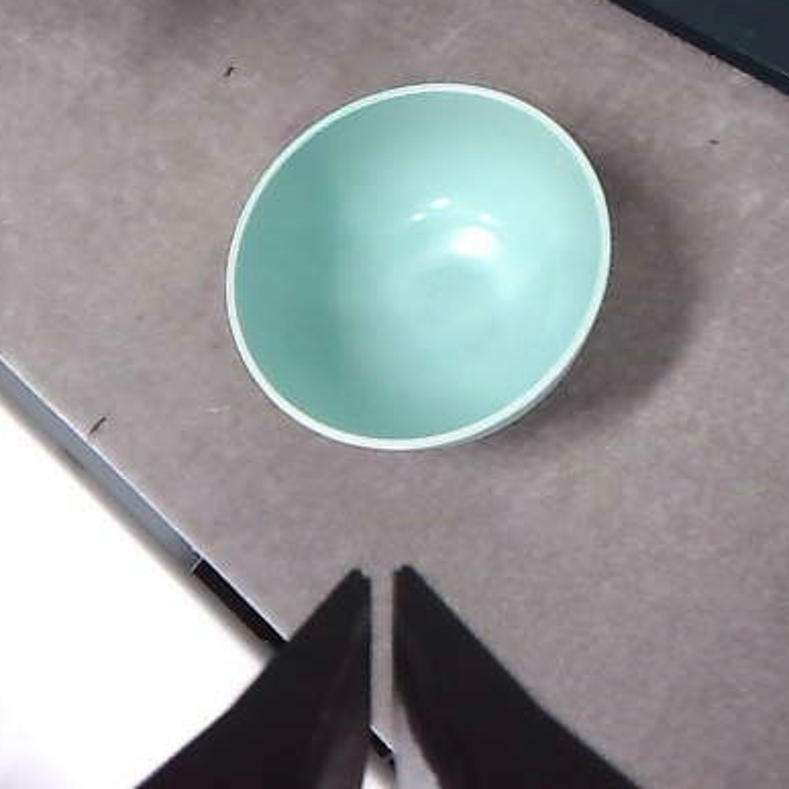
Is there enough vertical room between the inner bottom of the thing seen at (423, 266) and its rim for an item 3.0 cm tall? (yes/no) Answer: Yes.
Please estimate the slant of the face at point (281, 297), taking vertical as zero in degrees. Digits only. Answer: 28
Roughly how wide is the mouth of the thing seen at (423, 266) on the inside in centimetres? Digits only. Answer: 11.5
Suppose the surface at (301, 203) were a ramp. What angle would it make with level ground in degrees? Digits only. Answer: 65
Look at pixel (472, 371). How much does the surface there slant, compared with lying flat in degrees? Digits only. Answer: 20
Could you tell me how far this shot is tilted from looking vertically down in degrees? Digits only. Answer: 22
